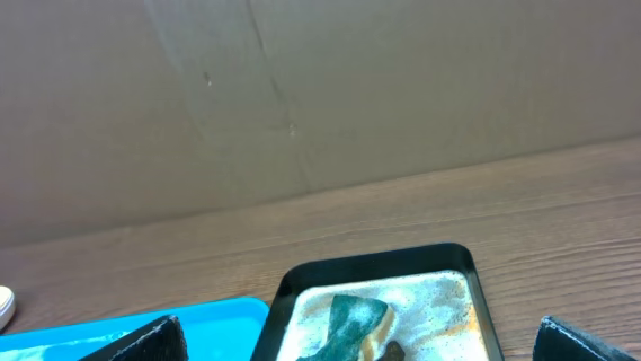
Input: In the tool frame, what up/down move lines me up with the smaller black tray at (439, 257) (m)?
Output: down: 0.131 m
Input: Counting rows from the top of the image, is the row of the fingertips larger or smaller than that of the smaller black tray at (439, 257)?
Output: larger
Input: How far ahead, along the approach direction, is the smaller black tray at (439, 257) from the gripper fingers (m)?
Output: roughly 0.238 m
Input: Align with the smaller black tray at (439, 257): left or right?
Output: right
